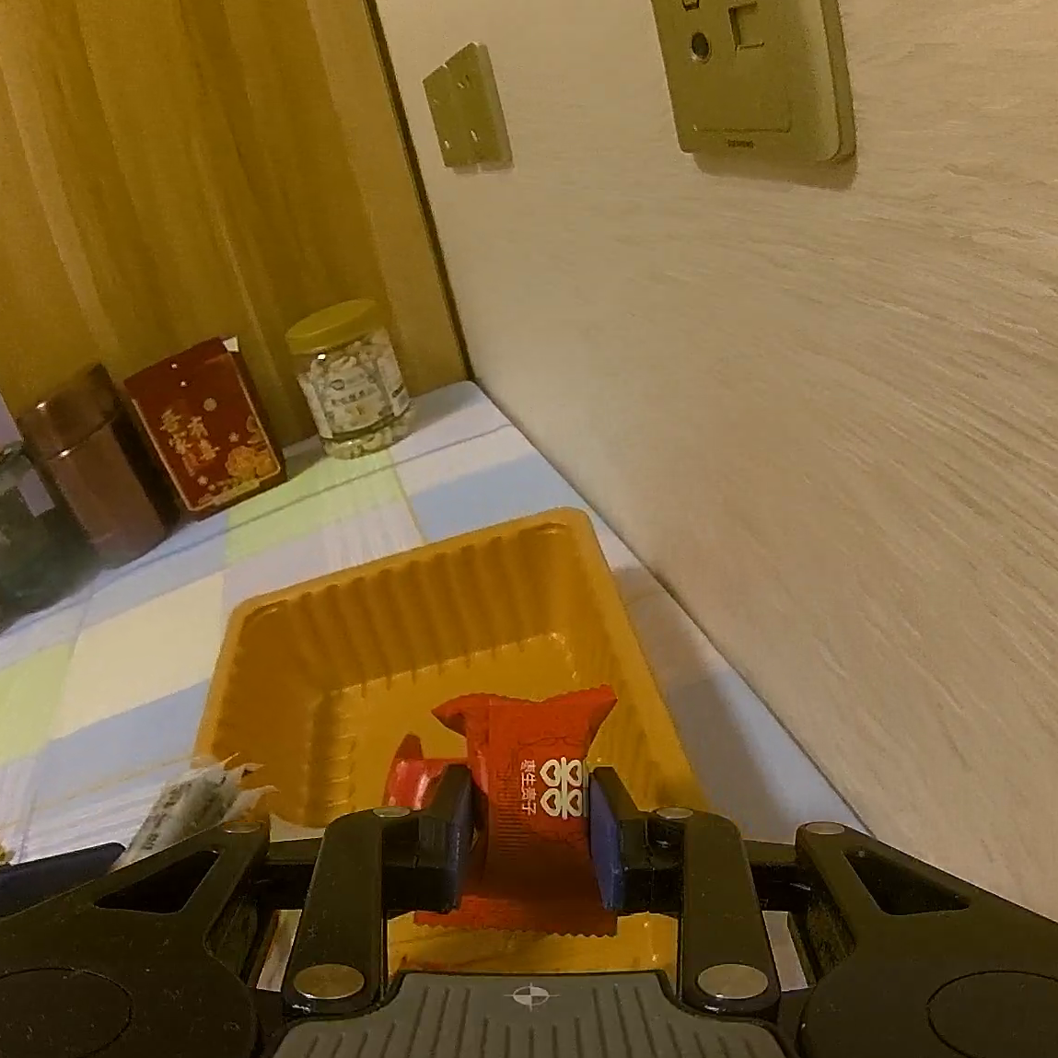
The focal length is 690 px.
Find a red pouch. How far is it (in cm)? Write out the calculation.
Position in the image: (523, 747)
Endpoints: (516, 699), (516, 929)
Apparent span = 929 - 699 = 230 px
True span ~ 5.0 cm
Distance from the camera = focal length * true span / apparent span = 690 * 5.0 / 230 = 15.0 cm
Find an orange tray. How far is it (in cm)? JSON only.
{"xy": [329, 668], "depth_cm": 40.5}
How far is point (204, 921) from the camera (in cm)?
6.4
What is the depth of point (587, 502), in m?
0.517
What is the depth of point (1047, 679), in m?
0.147
